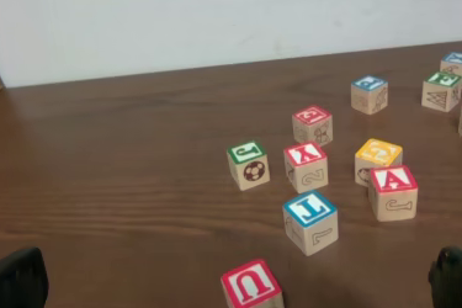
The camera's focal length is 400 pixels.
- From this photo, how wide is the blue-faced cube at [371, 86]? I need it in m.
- Around 0.038 m, I'd say.
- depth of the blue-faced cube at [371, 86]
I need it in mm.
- About 434 mm.
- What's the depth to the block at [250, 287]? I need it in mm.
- 248 mm from the camera.
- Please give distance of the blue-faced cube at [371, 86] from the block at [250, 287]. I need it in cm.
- It's about 27.3 cm.
